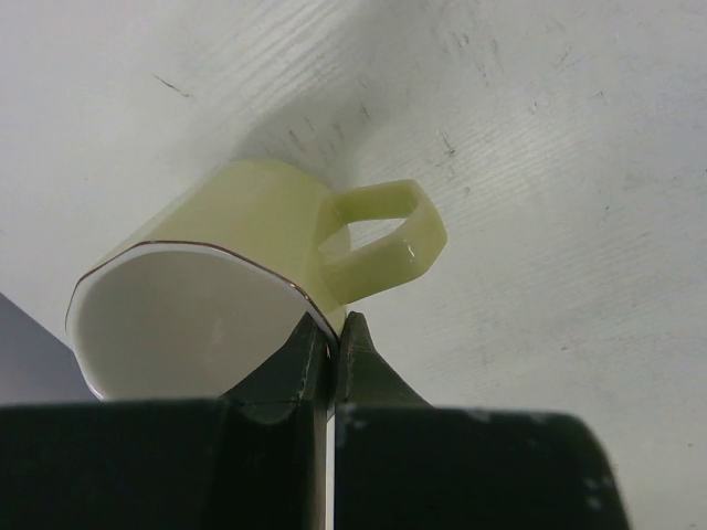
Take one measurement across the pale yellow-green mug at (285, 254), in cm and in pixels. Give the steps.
Physical span ~ 11.9 cm
Opposite edges: (72, 342), (426, 196)
Apparent span = sqrt((426 - 72)**2 + (342 - 196)**2) = 383 px
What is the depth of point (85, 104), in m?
0.211
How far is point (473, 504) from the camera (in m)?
0.029
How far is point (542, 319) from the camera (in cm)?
25.5
